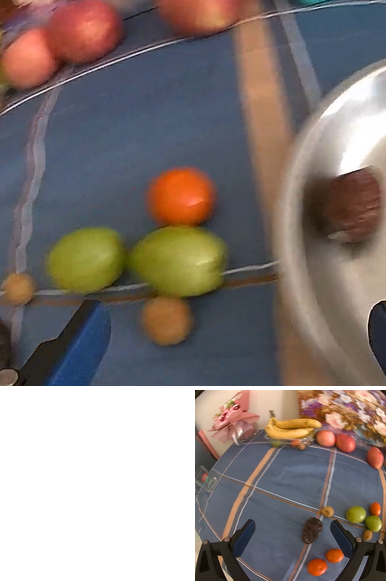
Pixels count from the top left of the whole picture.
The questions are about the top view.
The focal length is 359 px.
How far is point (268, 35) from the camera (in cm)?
26.8
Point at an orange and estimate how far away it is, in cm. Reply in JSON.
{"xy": [181, 195], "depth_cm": 19.4}
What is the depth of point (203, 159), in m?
0.23
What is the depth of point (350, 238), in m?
0.17
